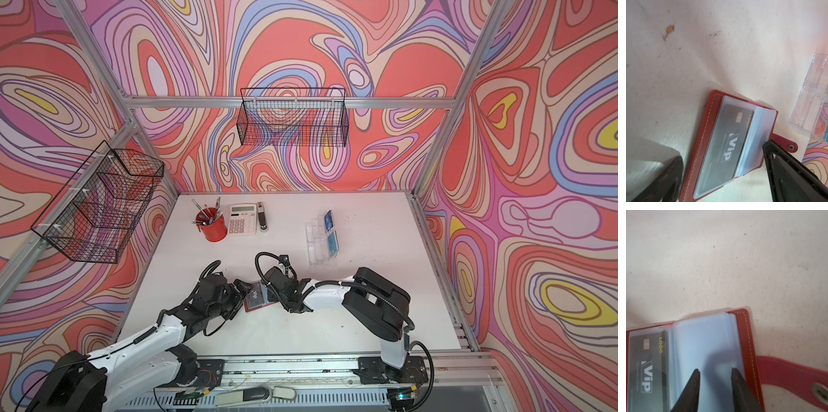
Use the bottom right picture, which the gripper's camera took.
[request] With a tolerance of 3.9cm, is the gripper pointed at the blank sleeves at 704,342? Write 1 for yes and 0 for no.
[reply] 1
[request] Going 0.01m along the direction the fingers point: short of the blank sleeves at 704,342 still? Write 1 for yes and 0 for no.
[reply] 1
